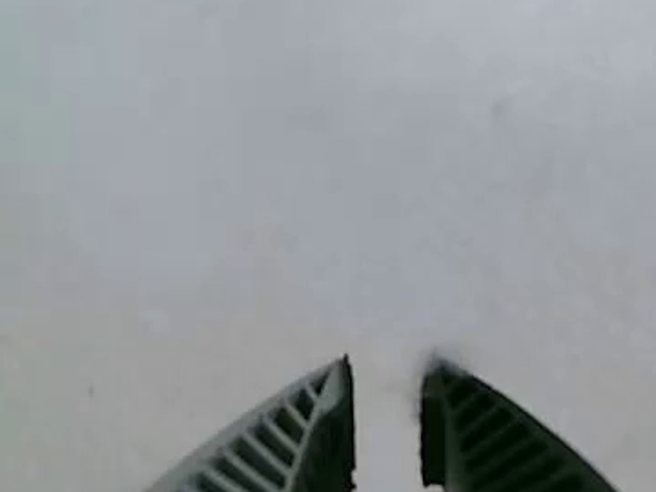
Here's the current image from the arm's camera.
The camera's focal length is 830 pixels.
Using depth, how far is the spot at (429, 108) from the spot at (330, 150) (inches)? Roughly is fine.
Around 1 in
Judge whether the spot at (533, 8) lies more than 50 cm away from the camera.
Nope
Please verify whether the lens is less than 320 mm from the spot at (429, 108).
Yep
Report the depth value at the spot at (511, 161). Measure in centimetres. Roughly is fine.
Around 18 cm
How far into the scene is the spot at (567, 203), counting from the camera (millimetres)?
Around 174 mm
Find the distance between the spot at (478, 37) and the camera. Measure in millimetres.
Around 184 mm
